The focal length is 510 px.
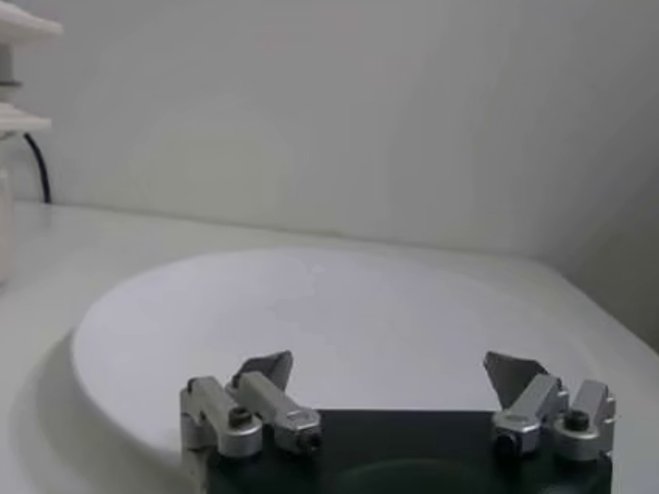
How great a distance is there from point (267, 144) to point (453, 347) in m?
0.371

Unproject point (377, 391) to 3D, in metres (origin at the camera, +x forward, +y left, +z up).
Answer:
(0.310, -0.030, -0.088)

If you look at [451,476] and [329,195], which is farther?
[329,195]

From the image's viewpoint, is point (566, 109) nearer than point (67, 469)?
No

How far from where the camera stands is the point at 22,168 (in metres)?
0.658

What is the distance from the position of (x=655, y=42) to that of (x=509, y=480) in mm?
649

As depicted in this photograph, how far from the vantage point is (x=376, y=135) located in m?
0.626

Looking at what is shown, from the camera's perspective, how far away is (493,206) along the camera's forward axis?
0.650 m

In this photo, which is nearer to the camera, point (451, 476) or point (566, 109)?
point (451, 476)

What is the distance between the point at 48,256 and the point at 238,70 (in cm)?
29.2

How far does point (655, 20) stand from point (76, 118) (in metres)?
0.706

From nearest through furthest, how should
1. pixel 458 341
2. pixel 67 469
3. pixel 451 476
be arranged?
pixel 451 476, pixel 67 469, pixel 458 341

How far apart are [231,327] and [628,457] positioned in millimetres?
260

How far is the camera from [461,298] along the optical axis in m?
0.438

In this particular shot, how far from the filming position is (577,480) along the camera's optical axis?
130mm

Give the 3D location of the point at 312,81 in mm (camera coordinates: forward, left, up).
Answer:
(608, 20, 198)

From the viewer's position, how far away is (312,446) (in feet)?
0.476

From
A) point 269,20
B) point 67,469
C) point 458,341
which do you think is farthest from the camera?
point 269,20

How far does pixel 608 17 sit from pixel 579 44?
0.144 feet

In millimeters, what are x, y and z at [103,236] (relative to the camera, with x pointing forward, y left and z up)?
(560, 241, 12)

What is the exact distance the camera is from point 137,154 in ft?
2.114

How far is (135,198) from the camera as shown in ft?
2.178

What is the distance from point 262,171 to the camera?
2.117ft
